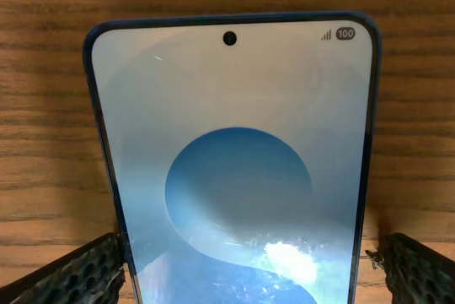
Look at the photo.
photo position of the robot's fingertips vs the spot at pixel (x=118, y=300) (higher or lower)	higher
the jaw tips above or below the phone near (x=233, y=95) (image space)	below
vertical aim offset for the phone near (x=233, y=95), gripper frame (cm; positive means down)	-5
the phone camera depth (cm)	7
